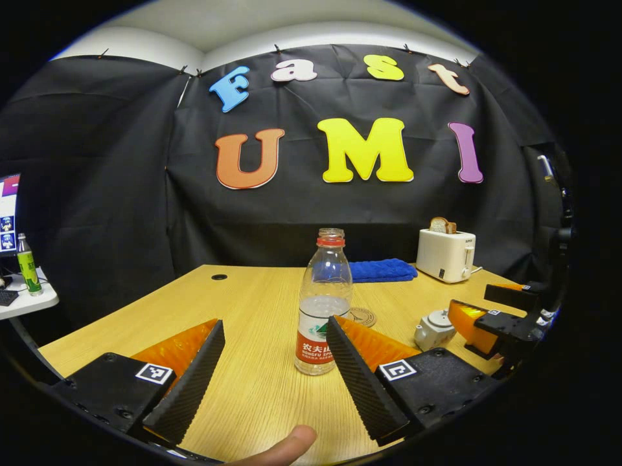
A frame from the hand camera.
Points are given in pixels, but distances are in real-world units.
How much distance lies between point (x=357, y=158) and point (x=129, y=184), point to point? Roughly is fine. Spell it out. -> eighty-six centimetres
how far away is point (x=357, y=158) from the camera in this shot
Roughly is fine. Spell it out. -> sixty-eight centimetres
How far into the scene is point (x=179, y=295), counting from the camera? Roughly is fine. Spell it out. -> forty-one centimetres
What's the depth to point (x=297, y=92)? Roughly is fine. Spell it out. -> sixty-eight centimetres
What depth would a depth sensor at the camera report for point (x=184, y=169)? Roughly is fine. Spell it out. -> sixty-nine centimetres
